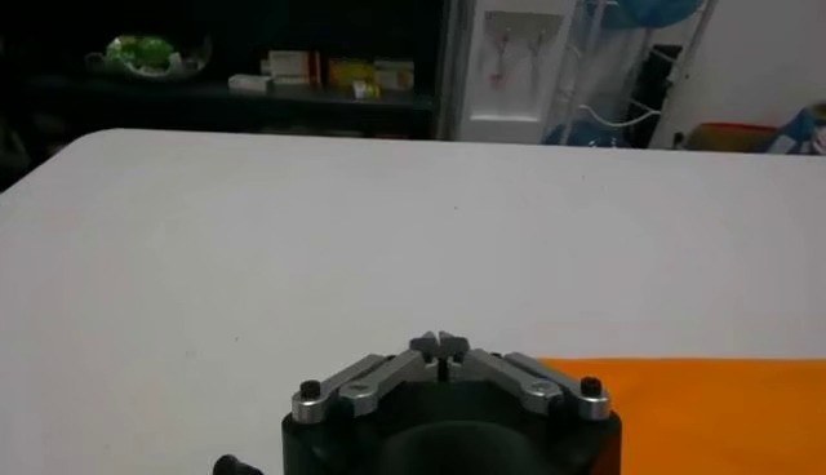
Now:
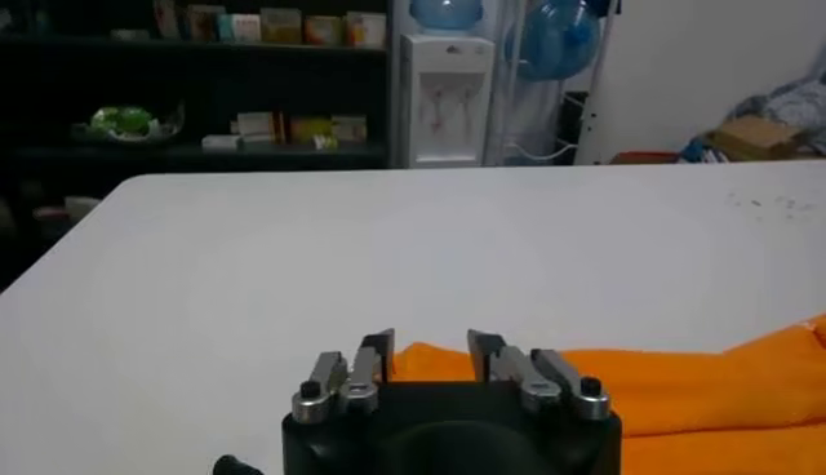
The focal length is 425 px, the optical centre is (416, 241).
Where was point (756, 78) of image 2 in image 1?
out of view
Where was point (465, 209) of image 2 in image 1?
[589, 222]
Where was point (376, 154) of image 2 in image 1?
[422, 107]
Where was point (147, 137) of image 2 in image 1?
[168, 73]
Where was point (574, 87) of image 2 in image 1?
[665, 39]
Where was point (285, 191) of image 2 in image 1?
[309, 169]
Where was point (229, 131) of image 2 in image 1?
[258, 70]
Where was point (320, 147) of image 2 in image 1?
[360, 95]
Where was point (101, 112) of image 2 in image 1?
[117, 41]
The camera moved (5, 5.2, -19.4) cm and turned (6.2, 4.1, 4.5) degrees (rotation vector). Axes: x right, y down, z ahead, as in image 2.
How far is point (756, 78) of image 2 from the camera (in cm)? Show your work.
In image 1: out of view, so can't triangulate
Depth ≈ 206.9 cm
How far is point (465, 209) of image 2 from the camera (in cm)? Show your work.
In image 1: (589, 222)
Lens distortion: small
Without the rotation = (589, 222) rotated by (-6.2, -4.1, -4.5) degrees = (554, 256)
Parallax in x = 554 - 465 = 89 px
Pixels from centre = 554 - 416 = 138 px
Depth = (focal length * move right - pixels from centre * move ahead) / parallax = (425 * 5 - 138 * (-19.4)) / 89 = (2125 - (-2677.2)) / 89 = 4802.2 / 89 = 54.0 cm
